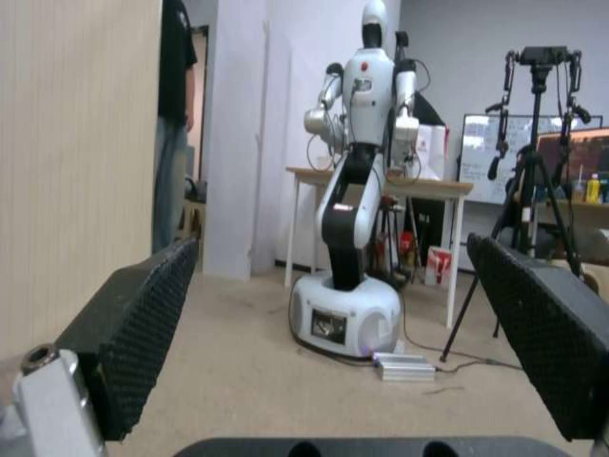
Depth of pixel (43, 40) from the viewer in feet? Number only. 3.4
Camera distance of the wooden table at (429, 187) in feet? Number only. 6.3
